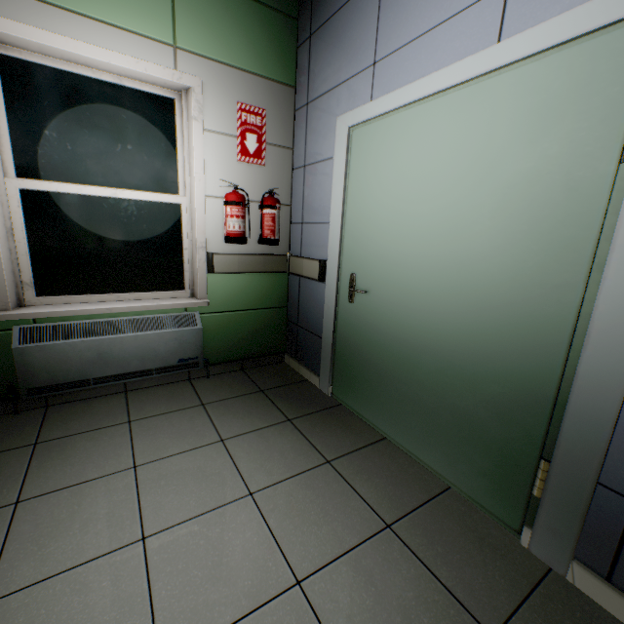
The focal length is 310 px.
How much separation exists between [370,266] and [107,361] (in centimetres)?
207

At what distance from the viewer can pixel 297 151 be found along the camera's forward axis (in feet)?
9.30

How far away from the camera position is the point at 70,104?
7.06 ft

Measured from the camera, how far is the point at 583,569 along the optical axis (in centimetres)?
126

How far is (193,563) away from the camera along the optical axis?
50.7 inches

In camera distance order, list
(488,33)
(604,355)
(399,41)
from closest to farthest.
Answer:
(604,355), (488,33), (399,41)

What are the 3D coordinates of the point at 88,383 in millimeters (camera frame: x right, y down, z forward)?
(-1664, 533, 2320)

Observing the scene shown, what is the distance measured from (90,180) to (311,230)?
67.3 inches

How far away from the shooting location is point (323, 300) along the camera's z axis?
2691mm

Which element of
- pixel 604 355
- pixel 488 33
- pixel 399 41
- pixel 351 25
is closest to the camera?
pixel 604 355

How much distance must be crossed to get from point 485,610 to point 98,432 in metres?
2.27

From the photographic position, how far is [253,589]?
121cm

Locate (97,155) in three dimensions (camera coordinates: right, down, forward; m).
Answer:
(-1.57, -1.15, 2.29)

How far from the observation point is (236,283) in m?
2.89

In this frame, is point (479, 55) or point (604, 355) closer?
point (604, 355)

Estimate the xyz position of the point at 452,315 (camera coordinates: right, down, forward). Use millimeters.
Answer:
(748, 18, 1656)

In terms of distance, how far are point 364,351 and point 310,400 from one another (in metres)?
0.69

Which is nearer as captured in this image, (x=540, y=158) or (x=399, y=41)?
(x=540, y=158)

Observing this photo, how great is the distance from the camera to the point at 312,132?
262 cm

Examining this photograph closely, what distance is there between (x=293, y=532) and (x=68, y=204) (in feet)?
8.38

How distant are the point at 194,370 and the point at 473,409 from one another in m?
2.28

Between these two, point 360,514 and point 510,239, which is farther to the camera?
point 360,514

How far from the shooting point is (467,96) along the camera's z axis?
4.91 ft
